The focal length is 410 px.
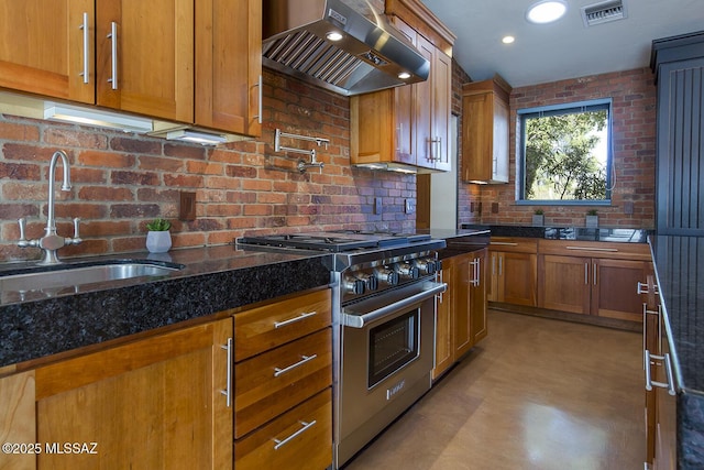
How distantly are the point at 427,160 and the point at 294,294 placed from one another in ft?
6.18

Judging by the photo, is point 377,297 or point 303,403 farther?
point 377,297

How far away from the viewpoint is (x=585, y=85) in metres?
4.42

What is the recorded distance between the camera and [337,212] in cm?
270

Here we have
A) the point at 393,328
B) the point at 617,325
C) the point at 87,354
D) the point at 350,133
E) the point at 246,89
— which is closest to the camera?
the point at 87,354

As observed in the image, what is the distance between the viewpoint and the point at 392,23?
2.46 meters

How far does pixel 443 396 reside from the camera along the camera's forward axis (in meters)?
2.44

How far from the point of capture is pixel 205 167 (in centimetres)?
187

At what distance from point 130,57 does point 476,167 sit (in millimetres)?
3834

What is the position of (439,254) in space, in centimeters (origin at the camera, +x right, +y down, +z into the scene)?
(52, 12, 243)

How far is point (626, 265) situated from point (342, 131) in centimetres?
294

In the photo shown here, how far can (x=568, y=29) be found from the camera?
12.2 feet

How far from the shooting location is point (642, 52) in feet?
12.8

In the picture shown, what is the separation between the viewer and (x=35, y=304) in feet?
2.53

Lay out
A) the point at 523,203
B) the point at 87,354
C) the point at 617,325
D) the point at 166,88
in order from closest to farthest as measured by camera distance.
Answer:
the point at 87,354 → the point at 166,88 → the point at 617,325 → the point at 523,203

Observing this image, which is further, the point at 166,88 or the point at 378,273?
the point at 378,273

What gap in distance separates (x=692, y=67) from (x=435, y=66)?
7.66ft

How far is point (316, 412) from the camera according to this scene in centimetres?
154

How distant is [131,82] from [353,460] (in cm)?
173

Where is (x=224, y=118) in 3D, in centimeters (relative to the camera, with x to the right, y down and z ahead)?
(-49, -45, 155)

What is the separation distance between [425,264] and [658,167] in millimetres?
2863

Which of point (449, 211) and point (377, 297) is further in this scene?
point (449, 211)

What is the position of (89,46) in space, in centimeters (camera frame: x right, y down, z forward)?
(-74, -53, 115)
